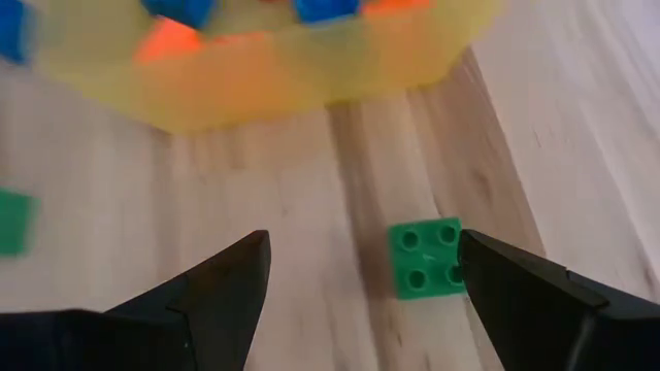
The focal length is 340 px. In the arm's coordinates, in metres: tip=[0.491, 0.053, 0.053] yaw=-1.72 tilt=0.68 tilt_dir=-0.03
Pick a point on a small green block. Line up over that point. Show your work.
Small green block: pixel (427, 259)
Spot straight below the gripper: (369, 259)
Offset right in the picture ≈ 0.024 m
Offset up in the picture ≈ -0.001 m
Picture right, in the arm's axes = (cos(yaw), sin(yaw)) = (cos(-1.72), sin(-1.72)) = (-0.149, -0.989)
Picture up, in the arm's axes = (-sin(yaw), cos(yaw)) = (0.989, -0.149)
Move = offset right × picture right + offset up × picture up = 0.024 × (-0.149, -0.989) + (-0.001) × (0.989, -0.149) = (-0.005, -0.024) m
New position = tip + move = (0.491, 0.053) + (-0.005, -0.024) = (0.486, 0.029) m
Length of the move = √((-0.005)² + (-0.024)²) = 0.025 m
Lined up before moving (within 0.02 m)? 0.025 ≥ 0.02, so no
